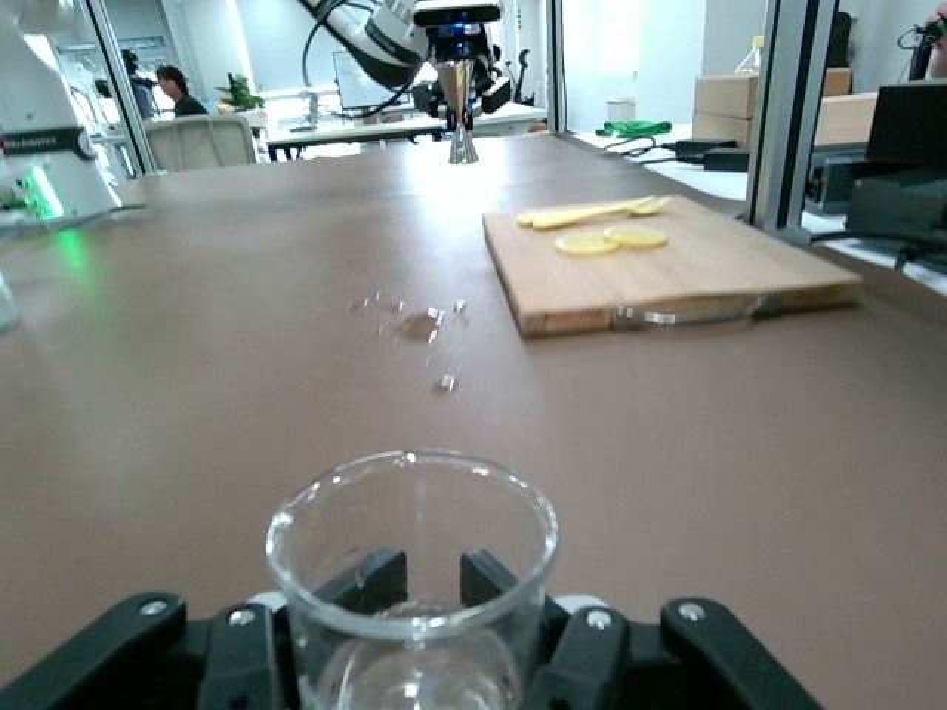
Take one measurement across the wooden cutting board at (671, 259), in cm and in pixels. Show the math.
Actual span ≈ 24.6 cm
Edge pixels: (499, 276), (797, 247)
Span in the image = √((797 − 499)² + (276 − 247)²) = 299 px
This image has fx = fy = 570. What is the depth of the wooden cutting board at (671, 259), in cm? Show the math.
Distance from the camera = focal length × actual span / span in the image = 570 × 24.6 / 299 = 46.9 cm
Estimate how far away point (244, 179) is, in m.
1.319
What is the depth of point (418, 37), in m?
0.831
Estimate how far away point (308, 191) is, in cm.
107.3
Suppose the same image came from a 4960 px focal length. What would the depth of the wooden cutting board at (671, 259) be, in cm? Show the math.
Distance from the camera = focal length × actual span / span in the image = 4960 × 24.6 / 299 = 408.1 cm
